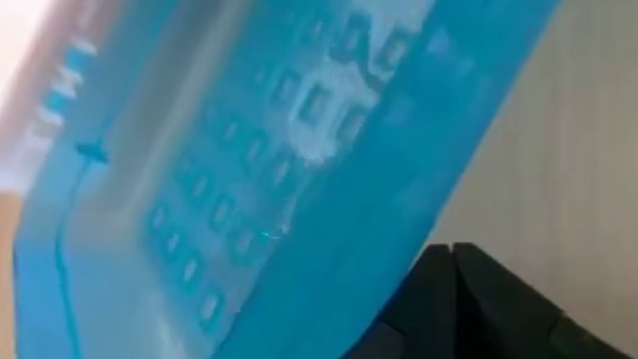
Input: How far off is pixel (443, 331) from whoever took this picture in millimeters?
Output: 69
Input: depth from camera for pixel (394, 316)
(in millimeters)
Output: 74
Input: Which sits further from the lens, pixel (511, 112) or pixel (459, 302)?
Output: pixel (511, 112)
Input: I'm trying to figure out if pixel (523, 316) or pixel (537, 79) is closer to the camera. Which?
Output: pixel (523, 316)
Input: Is the separation between pixel (569, 40) and the camera under 300 mm?
Output: Yes
